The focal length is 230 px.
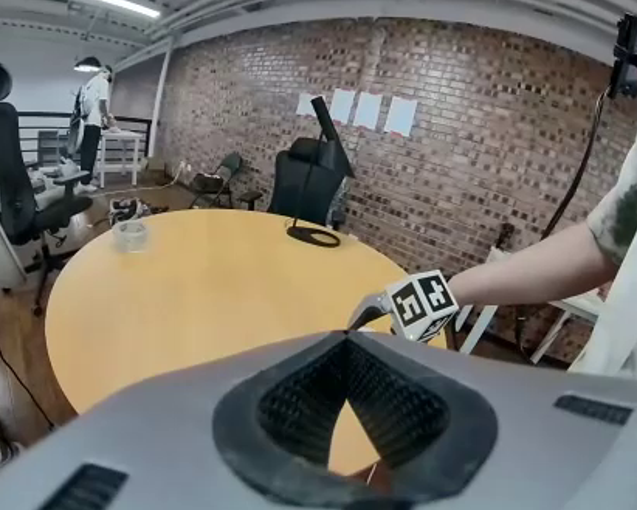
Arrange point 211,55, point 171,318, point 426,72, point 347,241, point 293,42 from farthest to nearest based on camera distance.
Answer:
point 211,55 → point 293,42 → point 426,72 → point 347,241 → point 171,318

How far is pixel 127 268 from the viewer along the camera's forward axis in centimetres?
48.0

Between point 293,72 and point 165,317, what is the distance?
2.383 meters

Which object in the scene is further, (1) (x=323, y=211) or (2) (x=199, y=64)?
(2) (x=199, y=64)

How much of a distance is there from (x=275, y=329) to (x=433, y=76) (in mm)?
1912

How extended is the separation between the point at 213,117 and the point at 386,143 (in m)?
2.322

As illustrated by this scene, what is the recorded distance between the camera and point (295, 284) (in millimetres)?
606

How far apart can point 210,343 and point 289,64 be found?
2.517 metres

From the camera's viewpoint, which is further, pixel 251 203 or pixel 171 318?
pixel 251 203

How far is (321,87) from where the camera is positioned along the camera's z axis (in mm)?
1777

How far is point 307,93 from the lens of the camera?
6.109 feet

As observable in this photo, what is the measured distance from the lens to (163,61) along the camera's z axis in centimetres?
287.4

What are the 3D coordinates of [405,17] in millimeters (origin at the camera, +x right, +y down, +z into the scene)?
(657, -1887, 1232)

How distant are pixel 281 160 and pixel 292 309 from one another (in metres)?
1.305

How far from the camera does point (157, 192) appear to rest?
2.860 meters

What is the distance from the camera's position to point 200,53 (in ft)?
8.237

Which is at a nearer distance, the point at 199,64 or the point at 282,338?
the point at 282,338

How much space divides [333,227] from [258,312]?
1061 mm

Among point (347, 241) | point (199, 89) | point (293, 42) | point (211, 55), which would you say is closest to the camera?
point (347, 241)

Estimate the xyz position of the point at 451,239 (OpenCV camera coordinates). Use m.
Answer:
(0.994, -0.099, 1.586)

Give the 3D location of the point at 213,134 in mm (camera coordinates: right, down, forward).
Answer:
(-1391, -1514, 2671)

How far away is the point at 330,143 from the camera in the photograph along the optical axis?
0.745m

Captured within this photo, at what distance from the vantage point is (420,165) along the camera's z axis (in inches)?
61.14
